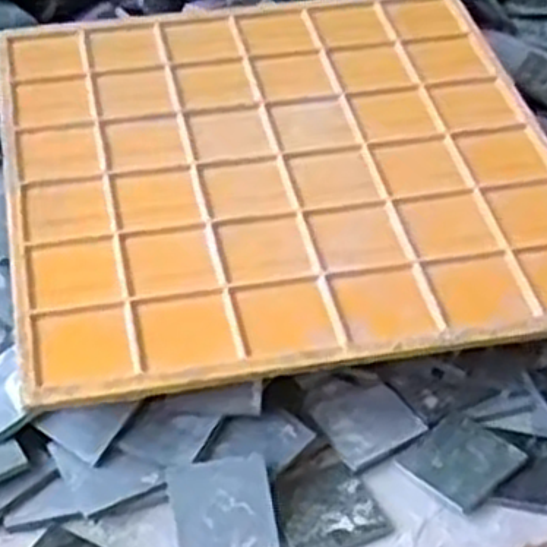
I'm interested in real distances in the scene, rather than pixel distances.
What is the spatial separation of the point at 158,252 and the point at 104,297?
4.2 cm

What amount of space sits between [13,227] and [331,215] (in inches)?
6.91

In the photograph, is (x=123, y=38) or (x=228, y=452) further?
(x=123, y=38)

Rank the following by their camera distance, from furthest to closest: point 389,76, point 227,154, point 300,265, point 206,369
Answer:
1. point 389,76
2. point 227,154
3. point 300,265
4. point 206,369

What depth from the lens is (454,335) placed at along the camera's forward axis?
0.532 m

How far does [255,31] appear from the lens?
0.714 meters

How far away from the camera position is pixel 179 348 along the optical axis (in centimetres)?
52.1

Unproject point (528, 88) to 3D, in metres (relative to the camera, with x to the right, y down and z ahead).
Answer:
(0.192, -0.139, 0.820)

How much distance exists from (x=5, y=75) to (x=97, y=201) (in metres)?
0.133

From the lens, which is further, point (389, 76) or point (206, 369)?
point (389, 76)

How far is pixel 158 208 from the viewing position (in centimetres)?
59.0

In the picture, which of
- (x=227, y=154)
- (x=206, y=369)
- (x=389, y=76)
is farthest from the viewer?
(x=389, y=76)

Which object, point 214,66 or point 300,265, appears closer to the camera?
point 300,265

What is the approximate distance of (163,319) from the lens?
536 millimetres

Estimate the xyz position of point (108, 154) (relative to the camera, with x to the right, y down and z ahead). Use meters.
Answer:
(-0.097, -0.070, 0.622)

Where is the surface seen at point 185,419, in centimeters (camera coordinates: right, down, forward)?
(-4.5, 7.4, 53.7)

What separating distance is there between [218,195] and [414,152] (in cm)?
12.2

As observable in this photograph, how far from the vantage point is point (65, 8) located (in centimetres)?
85.8

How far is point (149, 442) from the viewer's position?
1.754ft

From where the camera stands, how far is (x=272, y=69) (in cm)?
68.0

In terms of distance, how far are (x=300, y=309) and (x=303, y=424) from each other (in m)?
0.060

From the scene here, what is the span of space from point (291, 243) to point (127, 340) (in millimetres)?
108

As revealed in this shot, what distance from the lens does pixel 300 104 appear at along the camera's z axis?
655mm
